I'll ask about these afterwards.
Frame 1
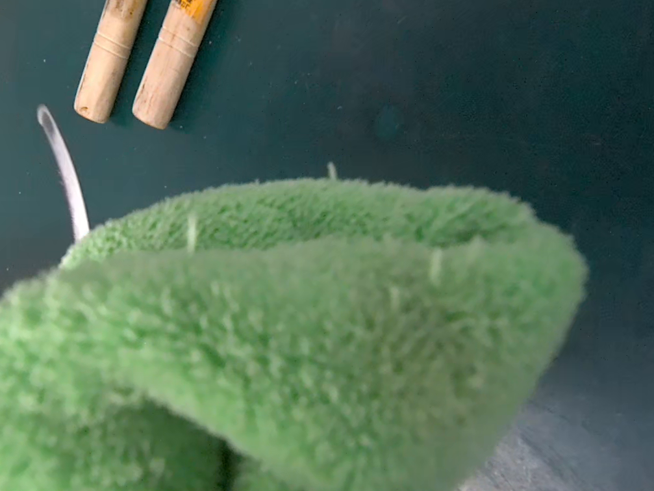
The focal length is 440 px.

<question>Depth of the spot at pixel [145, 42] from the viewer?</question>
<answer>Maybe 27.9 centimetres.</answer>
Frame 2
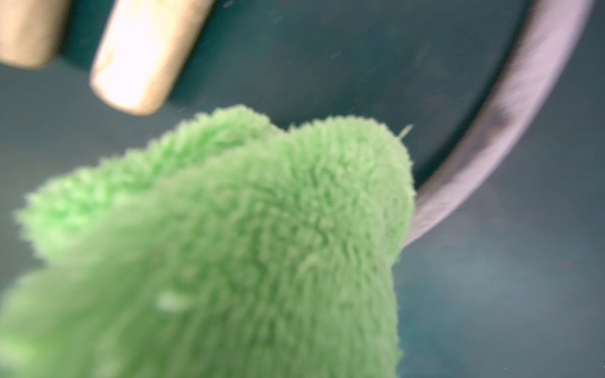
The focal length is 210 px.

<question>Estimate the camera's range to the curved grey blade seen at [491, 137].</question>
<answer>It's about 8.9 centimetres away.</answer>
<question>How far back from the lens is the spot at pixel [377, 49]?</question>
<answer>The camera is 8.7 centimetres from the spot at pixel [377, 49].</answer>
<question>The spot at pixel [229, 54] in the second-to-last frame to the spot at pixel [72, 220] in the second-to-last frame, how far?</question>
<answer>17.6 centimetres or so.</answer>
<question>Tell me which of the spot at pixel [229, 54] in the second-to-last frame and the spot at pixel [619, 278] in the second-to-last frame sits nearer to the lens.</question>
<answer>It looks like the spot at pixel [619, 278] in the second-to-last frame is nearer.</answer>
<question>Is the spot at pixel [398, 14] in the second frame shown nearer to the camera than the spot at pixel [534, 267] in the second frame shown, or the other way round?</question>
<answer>That's the spot at pixel [398, 14] in the second frame shown.</answer>
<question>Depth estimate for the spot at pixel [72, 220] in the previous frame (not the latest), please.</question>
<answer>The camera is 31.4 centimetres from the spot at pixel [72, 220] in the previous frame (not the latest).</answer>
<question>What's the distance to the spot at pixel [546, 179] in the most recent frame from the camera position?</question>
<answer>The depth is 9.2 centimetres.</answer>
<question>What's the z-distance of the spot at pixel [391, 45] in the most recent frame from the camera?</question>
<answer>The depth is 8.6 centimetres.</answer>
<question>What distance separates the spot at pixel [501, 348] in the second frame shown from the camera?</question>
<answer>About 12.2 centimetres.</answer>
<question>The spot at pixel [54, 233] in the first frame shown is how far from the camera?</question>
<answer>The camera is 32.3 centimetres from the spot at pixel [54, 233] in the first frame shown.</answer>
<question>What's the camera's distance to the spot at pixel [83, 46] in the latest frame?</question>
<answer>About 10.5 centimetres from the camera.</answer>
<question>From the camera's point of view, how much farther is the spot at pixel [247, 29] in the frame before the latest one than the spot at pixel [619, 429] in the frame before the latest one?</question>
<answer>The spot at pixel [247, 29] in the frame before the latest one is 5.7 centimetres farther back.</answer>
